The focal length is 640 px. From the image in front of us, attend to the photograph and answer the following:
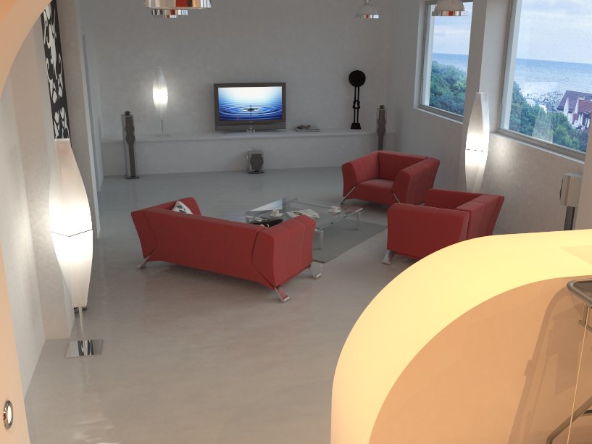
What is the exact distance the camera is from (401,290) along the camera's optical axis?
2.68 metres

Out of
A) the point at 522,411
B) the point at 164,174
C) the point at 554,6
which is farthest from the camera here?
the point at 164,174

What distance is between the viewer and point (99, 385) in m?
4.85

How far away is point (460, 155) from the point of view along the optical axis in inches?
367

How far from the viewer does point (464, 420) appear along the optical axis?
2451 mm

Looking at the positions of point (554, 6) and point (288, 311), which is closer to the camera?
point (288, 311)

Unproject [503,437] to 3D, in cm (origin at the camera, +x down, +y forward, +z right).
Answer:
(85, 251, 81)

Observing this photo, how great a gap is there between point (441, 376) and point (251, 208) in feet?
24.2

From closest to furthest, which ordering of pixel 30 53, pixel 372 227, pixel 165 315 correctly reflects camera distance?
pixel 30 53 < pixel 165 315 < pixel 372 227

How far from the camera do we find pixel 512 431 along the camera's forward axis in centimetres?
251

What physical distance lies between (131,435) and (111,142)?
805 centimetres

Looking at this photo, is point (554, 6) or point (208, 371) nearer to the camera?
point (208, 371)

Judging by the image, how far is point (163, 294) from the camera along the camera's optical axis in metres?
6.52

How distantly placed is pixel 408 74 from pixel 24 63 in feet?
26.4

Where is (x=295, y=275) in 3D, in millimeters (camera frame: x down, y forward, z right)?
(564, 6738, -8)

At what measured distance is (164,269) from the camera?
720cm

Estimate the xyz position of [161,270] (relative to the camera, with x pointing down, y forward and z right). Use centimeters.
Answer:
(54, 716, -151)

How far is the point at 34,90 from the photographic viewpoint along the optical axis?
4970 millimetres

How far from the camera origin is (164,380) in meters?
4.93

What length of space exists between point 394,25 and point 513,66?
4.26 meters

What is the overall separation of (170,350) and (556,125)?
515 cm

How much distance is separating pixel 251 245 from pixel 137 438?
8.00 feet

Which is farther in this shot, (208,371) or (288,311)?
(288,311)
